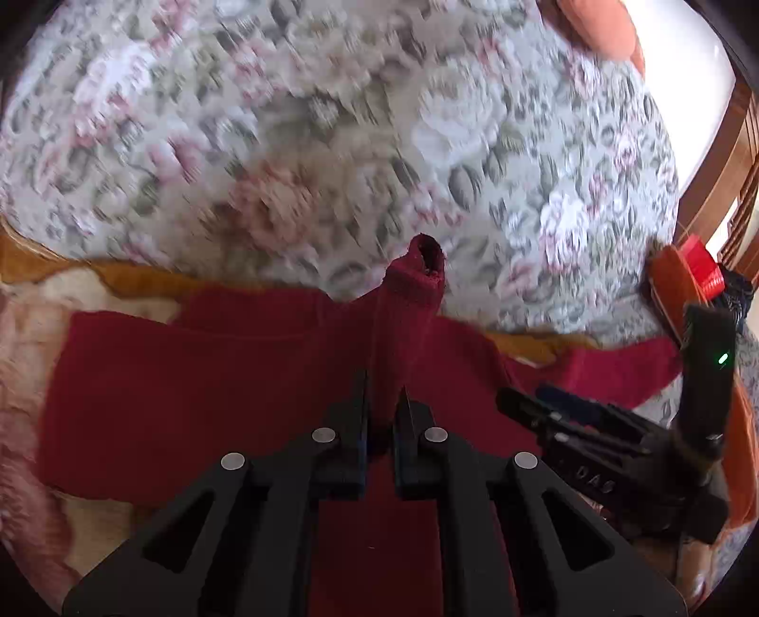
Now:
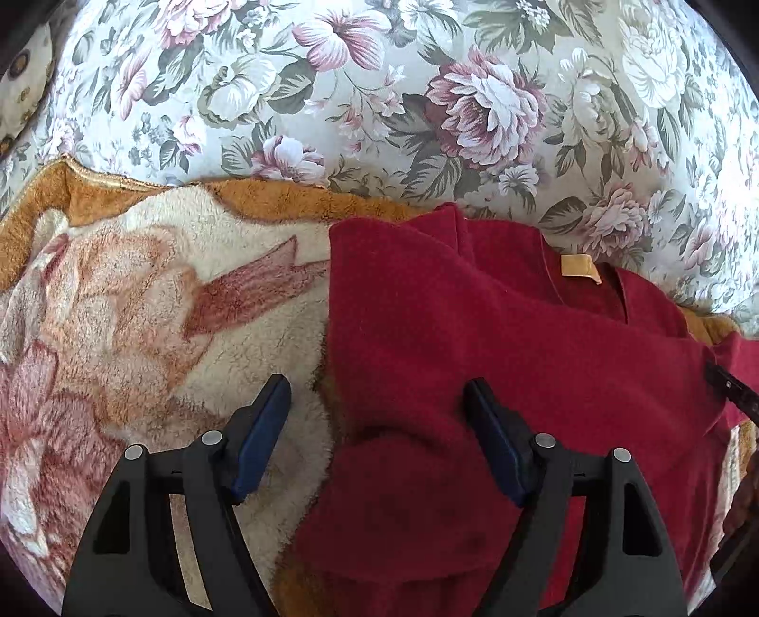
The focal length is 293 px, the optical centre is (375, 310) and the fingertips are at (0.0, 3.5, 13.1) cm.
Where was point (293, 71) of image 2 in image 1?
[148, 185]
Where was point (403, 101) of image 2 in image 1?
[213, 208]
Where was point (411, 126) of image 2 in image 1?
[219, 226]
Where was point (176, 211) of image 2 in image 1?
[76, 287]
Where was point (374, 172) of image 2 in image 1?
[200, 260]
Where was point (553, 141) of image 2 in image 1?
[326, 222]
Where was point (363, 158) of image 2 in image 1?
[191, 251]
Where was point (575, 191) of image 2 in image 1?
[352, 257]
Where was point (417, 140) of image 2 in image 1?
[224, 236]
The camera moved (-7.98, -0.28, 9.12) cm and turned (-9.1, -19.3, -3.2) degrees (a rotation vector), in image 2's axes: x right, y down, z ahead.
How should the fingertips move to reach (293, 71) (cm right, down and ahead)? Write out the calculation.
Match in image 1: (148, 185)
Lens distortion: too large to triangulate
Depth ≈ 14.3 cm
Right of the camera ≈ -5.6 cm
Down from the camera ≈ -16.2 cm
From the fingertips = (right, down, depth) - fingertips = (-5.6, -16.2, 14.3) - (0.0, 3.5, 13.1) = (-5.6, -19.7, 1.2) cm
Between the fingers? no
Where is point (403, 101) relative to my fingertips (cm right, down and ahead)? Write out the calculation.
Match in image 1: (213, 208)
Lens distortion: too large to triangulate
Depth ≈ 15.4 cm
Right of the camera ≈ 1.8 cm
Down from the camera ≈ -13.5 cm
From the fingertips = (right, down, depth) - fingertips = (1.8, -13.5, 15.4) - (0.0, 3.5, 13.1) = (1.8, -17.0, 2.3) cm
Between the fingers? no
